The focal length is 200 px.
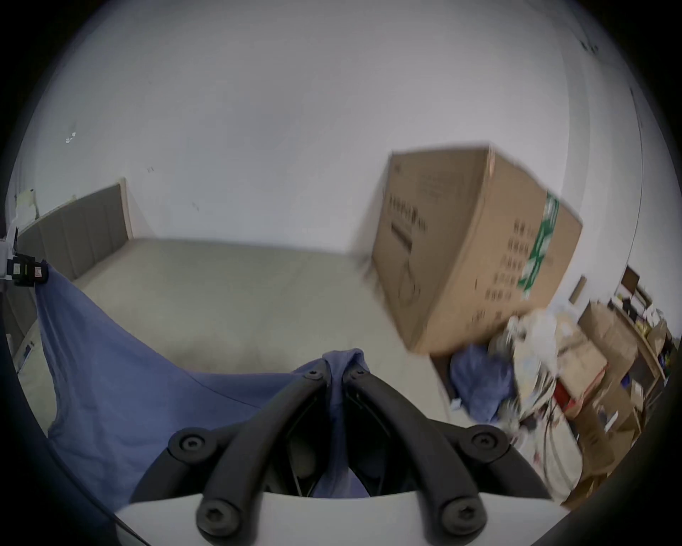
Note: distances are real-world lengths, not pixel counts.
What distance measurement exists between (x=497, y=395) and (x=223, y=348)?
25.28 inches

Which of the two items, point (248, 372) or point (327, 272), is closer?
point (248, 372)

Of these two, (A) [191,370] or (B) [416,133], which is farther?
(B) [416,133]

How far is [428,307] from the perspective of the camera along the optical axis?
0.432 m

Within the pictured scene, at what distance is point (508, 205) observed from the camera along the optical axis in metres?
0.298

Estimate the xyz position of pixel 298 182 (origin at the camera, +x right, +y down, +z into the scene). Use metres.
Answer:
(-0.190, -0.402, 0.822)

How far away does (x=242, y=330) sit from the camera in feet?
1.508

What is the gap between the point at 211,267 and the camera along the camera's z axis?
683mm

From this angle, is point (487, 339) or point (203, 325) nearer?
point (203, 325)

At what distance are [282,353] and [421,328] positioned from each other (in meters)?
0.333

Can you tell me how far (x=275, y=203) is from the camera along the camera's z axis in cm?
85.6

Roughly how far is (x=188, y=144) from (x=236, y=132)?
27.0cm

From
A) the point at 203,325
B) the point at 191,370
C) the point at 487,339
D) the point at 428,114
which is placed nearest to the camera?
the point at 191,370

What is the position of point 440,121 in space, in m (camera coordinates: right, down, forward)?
(0.466, -0.713, 0.695)

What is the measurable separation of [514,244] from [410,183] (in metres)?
0.360

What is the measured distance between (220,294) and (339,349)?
1.324 feet

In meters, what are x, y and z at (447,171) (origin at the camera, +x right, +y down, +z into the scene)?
(0.236, -0.228, 0.373)

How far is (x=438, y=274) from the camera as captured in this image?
406mm

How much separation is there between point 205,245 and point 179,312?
1.644 feet

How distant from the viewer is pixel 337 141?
0.744 m

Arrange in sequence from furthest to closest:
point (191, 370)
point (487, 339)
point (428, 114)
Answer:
1. point (428, 114)
2. point (487, 339)
3. point (191, 370)

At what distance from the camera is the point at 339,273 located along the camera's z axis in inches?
31.48

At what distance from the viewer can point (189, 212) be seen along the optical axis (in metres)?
0.819
